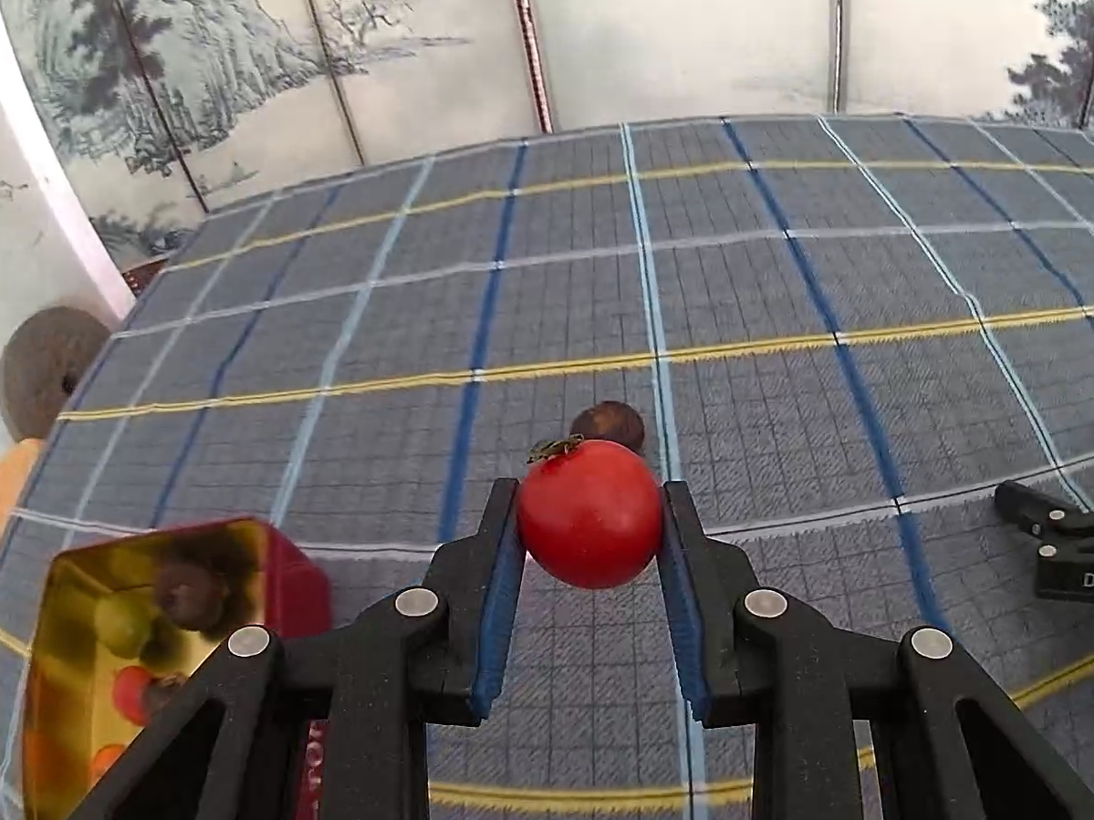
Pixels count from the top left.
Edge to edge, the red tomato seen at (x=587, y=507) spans 0.027 m.
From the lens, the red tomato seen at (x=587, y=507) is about 0.097 m away.
